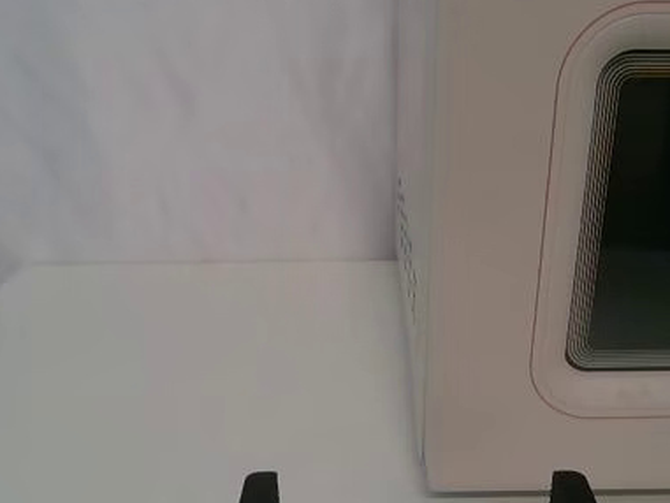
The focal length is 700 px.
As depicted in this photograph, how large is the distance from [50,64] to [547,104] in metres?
0.408

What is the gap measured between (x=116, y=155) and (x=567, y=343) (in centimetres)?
39.3

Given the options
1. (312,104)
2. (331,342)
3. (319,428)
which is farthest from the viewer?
(312,104)

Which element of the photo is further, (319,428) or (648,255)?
(319,428)

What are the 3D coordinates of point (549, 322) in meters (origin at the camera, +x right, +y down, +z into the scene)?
(0.086, 0.029, 0.276)

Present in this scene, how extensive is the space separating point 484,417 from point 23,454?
24.5cm

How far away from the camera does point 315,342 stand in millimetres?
476

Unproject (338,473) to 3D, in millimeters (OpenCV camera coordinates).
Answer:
(2, 116, 365)

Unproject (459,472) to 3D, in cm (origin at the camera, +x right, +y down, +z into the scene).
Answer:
(5.7, 10.1, 31.7)

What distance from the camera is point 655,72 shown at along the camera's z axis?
23.3 centimetres

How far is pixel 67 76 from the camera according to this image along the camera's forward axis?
1.722ft

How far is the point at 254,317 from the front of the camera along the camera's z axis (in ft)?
1.652

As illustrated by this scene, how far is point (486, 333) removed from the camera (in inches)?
11.02

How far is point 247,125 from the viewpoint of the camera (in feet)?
1.776

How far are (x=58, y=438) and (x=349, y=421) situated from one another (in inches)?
6.28

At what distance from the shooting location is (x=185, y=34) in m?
0.513

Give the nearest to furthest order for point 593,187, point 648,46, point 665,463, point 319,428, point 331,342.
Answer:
point 648,46 < point 593,187 < point 665,463 < point 319,428 < point 331,342

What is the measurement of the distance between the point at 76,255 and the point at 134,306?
100 millimetres

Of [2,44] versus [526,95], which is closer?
[526,95]

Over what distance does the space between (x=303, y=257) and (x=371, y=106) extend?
0.453 ft

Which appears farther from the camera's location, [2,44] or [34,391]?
[2,44]

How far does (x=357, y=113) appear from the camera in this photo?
0.539 metres

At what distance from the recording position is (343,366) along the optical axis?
45.1 cm
